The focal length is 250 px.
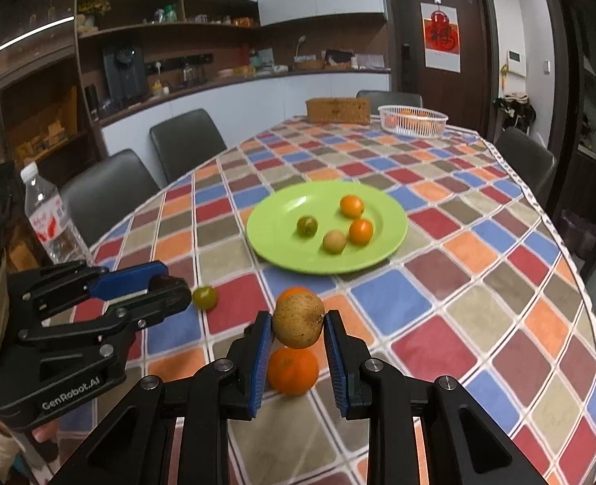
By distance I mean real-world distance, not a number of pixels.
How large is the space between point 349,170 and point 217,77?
174.8cm

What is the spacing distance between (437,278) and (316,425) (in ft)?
0.664

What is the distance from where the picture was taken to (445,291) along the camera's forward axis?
238mm

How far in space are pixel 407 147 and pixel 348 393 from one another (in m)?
0.711

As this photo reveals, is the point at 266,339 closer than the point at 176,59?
Yes

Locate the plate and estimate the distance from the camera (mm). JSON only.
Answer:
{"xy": [278, 218], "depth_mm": 368}

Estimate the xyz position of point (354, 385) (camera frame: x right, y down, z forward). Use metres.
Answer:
(0.018, 0.046, 0.070)

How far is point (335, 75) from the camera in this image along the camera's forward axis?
1.632 meters

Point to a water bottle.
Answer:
[53, 220]

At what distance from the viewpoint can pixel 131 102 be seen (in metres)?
1.038

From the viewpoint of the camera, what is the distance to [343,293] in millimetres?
256

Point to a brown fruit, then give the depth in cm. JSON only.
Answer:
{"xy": [299, 324], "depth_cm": 10.9}

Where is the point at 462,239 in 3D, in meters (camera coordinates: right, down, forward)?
(0.233, -0.005, 0.301)

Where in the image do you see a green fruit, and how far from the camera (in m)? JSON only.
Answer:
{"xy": [205, 297], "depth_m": 0.243}

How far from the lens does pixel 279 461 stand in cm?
13.1

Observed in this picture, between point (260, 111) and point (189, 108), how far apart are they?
2.225ft

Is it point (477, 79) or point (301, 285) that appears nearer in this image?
point (301, 285)

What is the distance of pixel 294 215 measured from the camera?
373 mm

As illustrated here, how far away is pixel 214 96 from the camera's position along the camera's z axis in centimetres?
121.8

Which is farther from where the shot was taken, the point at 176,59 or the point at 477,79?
the point at 477,79

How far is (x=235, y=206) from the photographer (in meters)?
0.431
